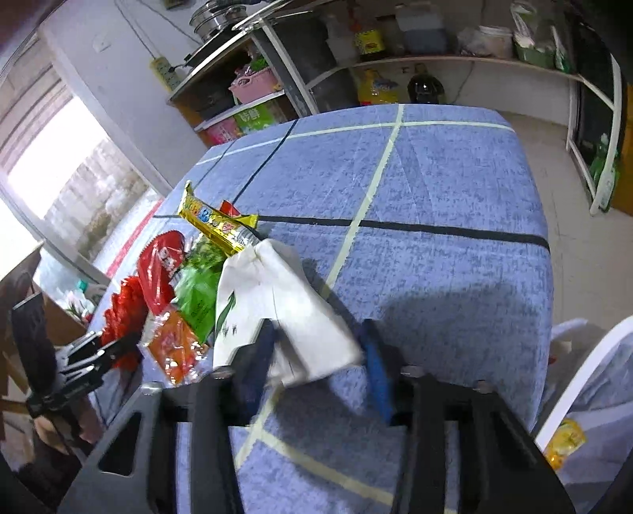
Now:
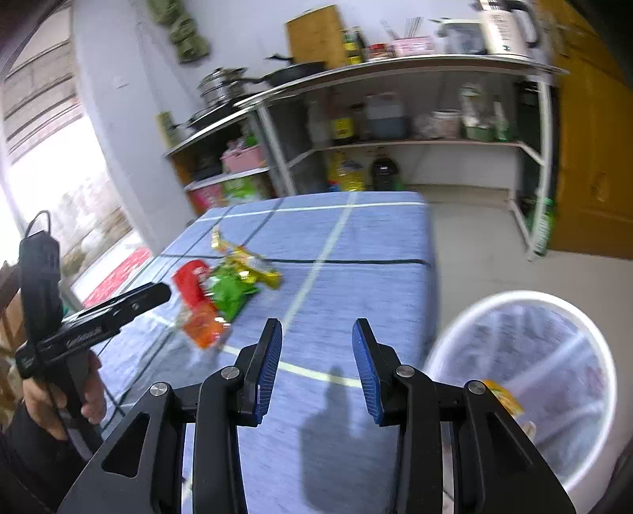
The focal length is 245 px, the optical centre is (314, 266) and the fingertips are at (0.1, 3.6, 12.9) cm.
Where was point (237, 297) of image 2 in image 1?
[210, 305]
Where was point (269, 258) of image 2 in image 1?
[270, 215]
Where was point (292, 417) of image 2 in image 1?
out of view
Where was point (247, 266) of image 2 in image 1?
[231, 244]
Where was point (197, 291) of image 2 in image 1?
[162, 288]
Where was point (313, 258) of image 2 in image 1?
[343, 216]
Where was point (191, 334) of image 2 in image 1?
[161, 359]
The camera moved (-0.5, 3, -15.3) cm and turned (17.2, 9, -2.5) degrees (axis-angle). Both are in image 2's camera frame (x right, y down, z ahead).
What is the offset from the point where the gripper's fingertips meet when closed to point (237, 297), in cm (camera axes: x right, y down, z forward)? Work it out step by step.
In image 1: (210, 305)
Lens distortion: small
Without the rotation = (210, 305) rotated by (-17.2, -9, 2.5) degrees = (143, 388)
Parallax in x = 143 - 237 = -94 px
Pixels from centre = 143 - 314 = -171 px
Depth = (focal length * move right - pixels from centre * move ahead) / parallax = (245 * (-0.5) - (-171) * (-15.3)) / (-94) = (-122.5 - 2616.3) / (-94) = -2738.8 / (-94) = 29.1 cm
Right of the camera ≈ -9.7 cm
Down from the camera ≈ 3.9 cm
Offset = (right, down, depth) - fingertips = (-9.7, 3.9, 29.1) - (0.1, 3.6, 12.9) = (-9.8, 0.3, 16.2) cm
Between the fingers? no
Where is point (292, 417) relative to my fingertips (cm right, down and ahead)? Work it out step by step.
In image 1: out of view, so can't triangulate
Depth ≈ 17.6 cm
Right of the camera ≈ -1.9 cm
Down from the camera ≈ 12.7 cm
Offset = (right, down, depth) - fingertips = (-1.9, 12.7, 17.6) - (0.1, 3.6, 12.9) = (-2.0, 9.1, 4.7) cm
Between the fingers? no
